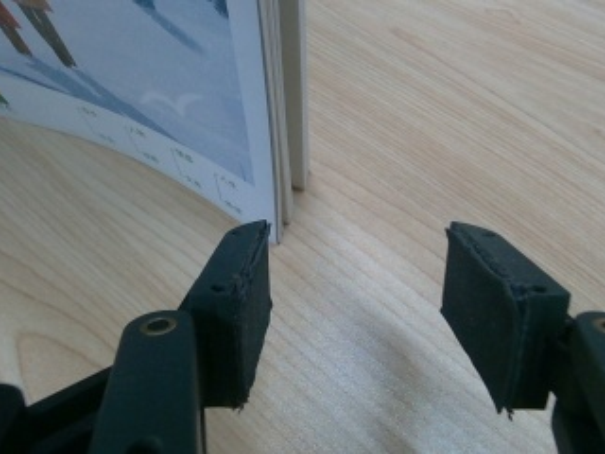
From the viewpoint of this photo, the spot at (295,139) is 146mm away.
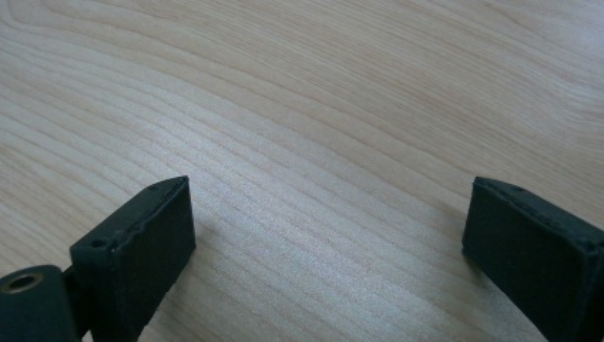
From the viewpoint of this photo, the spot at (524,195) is 70mm away.
